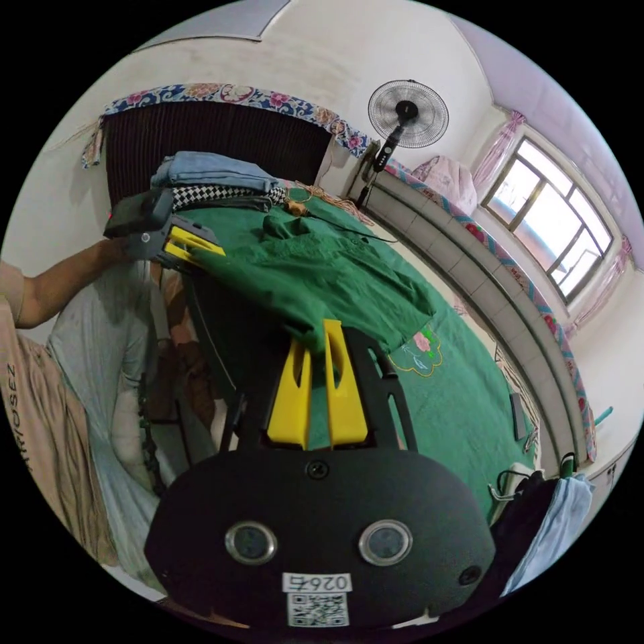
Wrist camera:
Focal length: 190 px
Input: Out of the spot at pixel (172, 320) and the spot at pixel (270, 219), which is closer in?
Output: spot at pixel (172, 320)
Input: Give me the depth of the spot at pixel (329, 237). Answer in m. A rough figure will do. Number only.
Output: 0.56
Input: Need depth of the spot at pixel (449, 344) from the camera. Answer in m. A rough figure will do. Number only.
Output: 0.51
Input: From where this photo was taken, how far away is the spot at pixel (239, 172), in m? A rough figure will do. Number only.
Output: 0.49
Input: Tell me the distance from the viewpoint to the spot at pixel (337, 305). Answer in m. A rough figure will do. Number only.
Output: 0.39
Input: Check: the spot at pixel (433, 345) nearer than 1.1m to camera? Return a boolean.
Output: true
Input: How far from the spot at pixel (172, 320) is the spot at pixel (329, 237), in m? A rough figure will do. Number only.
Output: 0.49
